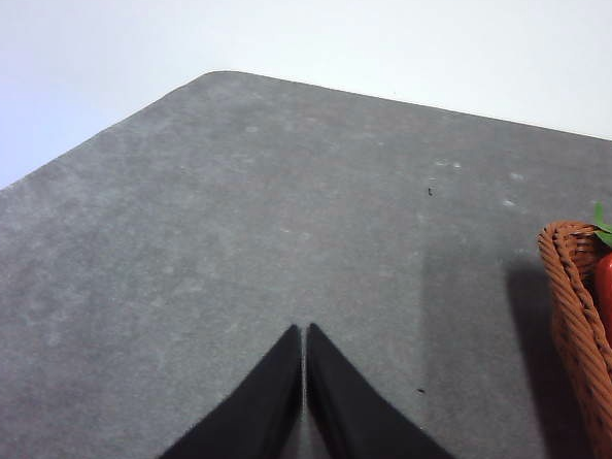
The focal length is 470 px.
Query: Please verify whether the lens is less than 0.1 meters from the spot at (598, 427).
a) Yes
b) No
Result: b) No
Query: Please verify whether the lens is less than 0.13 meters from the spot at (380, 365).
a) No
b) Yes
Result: a) No
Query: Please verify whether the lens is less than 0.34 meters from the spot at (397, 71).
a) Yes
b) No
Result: b) No
